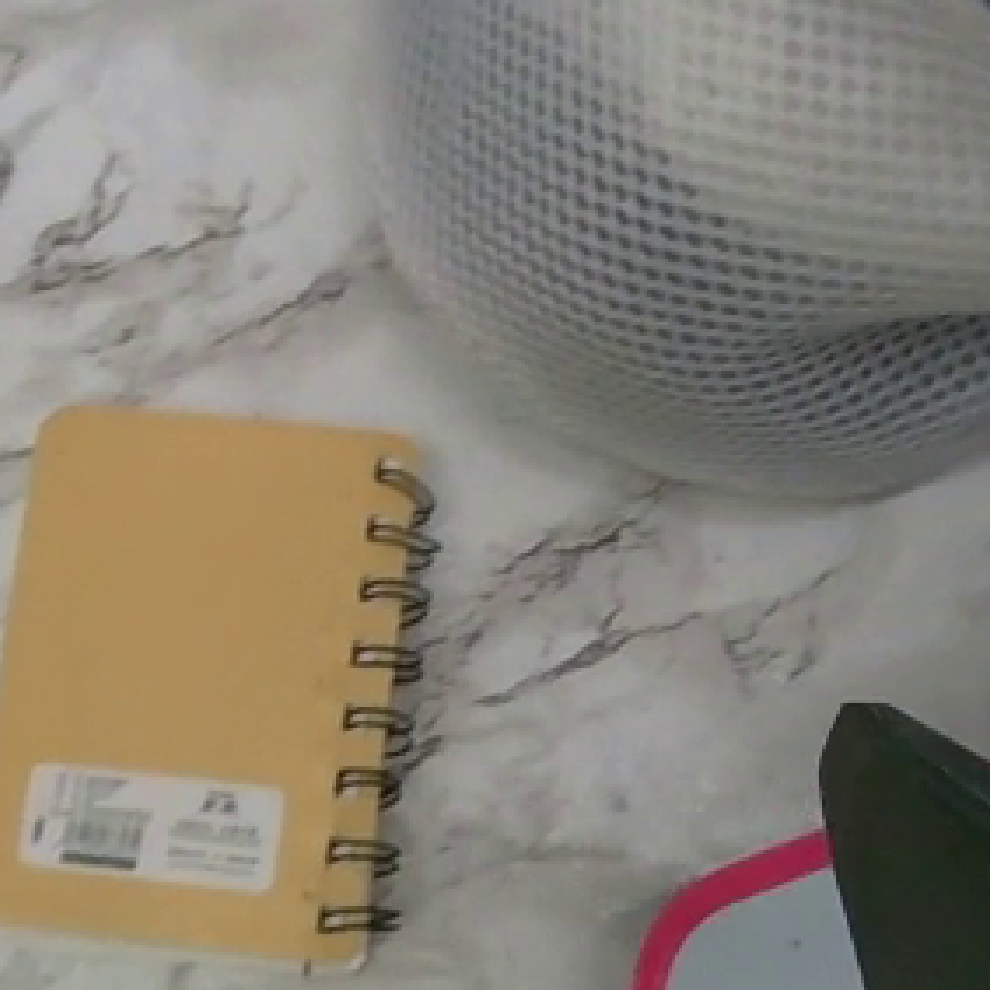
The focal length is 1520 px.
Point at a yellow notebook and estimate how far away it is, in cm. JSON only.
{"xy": [194, 739], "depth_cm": 29.6}
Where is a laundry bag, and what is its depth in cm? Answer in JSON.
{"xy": [935, 33], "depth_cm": 20.3}
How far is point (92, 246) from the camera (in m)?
0.335
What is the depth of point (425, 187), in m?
0.278
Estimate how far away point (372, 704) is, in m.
0.294
